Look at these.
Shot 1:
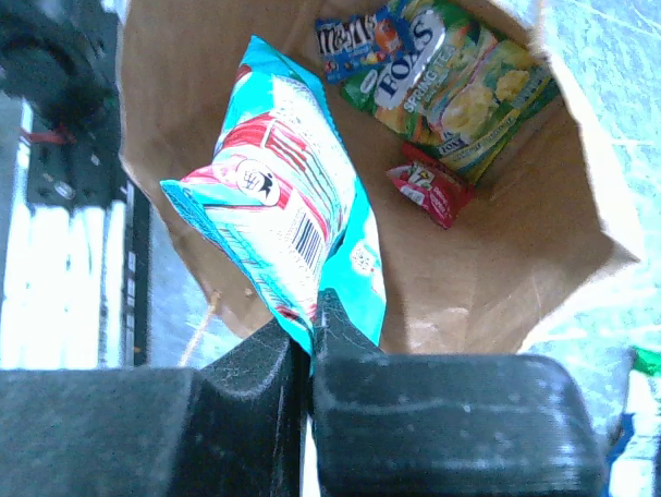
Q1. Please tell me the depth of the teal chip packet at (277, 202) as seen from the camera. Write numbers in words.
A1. Twelve centimetres.

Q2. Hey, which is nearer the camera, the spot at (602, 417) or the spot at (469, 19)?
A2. The spot at (469, 19).

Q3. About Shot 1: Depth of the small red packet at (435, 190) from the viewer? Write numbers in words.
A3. Forty-three centimetres.

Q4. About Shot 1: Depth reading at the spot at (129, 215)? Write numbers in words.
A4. Thirty-eight centimetres.

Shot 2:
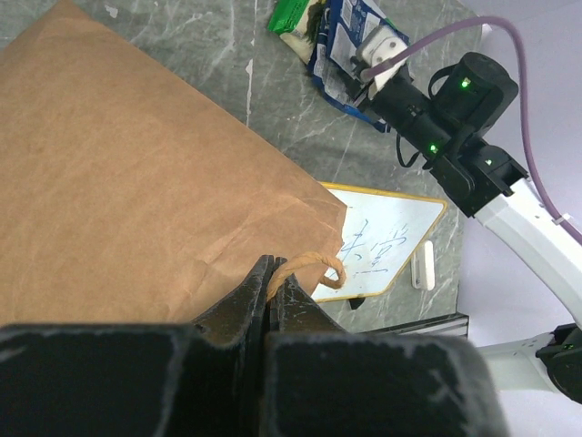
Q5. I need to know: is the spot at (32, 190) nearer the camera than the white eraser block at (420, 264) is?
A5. Yes.

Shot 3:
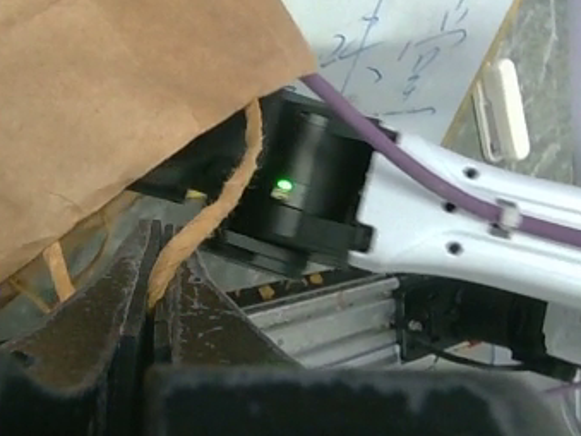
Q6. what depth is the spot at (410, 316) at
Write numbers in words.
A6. Sixty-six centimetres.

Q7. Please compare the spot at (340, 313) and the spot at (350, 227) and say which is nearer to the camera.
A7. The spot at (350, 227).

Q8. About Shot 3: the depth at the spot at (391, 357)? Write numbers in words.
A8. Sixty-six centimetres.

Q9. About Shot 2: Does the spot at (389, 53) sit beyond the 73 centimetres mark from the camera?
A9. No.

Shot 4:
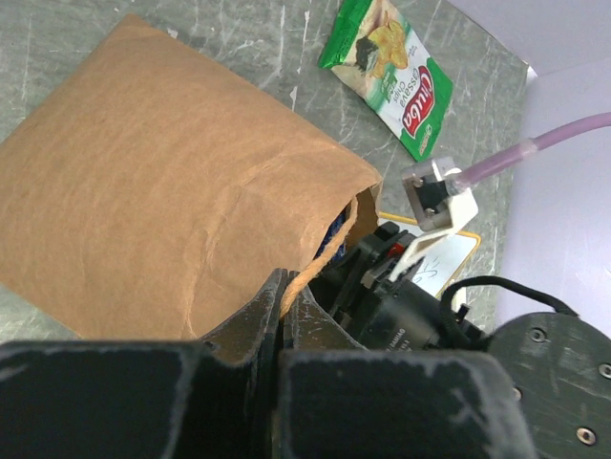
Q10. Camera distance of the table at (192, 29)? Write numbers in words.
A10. Forty-seven centimetres.

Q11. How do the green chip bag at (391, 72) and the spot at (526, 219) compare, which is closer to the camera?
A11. The green chip bag at (391, 72).

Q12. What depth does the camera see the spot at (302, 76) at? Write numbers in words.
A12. Fifty-five centimetres.

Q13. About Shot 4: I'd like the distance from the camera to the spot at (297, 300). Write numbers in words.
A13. Eleven centimetres.

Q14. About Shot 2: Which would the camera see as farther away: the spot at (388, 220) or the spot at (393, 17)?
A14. The spot at (393, 17).

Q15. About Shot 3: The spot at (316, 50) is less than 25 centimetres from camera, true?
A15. No.

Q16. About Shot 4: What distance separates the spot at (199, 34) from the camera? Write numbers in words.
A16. Forty-seven centimetres.

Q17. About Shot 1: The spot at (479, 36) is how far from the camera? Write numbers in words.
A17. Thirty-seven centimetres.

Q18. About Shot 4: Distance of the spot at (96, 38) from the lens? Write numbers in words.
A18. Forty-one centimetres.

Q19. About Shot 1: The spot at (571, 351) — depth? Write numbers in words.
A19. Forty-four centimetres.

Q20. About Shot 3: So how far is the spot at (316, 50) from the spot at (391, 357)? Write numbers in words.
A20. Thirty-two centimetres.

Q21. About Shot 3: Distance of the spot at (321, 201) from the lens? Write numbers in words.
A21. Thirty-one centimetres.

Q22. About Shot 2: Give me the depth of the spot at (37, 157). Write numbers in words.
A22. Eighteen centimetres.

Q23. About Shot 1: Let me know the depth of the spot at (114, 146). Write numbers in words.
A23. Thirty-nine centimetres.

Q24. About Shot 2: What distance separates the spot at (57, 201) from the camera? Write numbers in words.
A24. Seventeen centimetres.

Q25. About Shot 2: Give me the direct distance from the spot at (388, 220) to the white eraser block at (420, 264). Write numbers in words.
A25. Twenty-five centimetres.

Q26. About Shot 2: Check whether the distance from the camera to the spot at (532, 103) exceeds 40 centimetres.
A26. Yes.

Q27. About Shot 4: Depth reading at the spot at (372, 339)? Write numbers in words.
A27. Twenty-four centimetres.

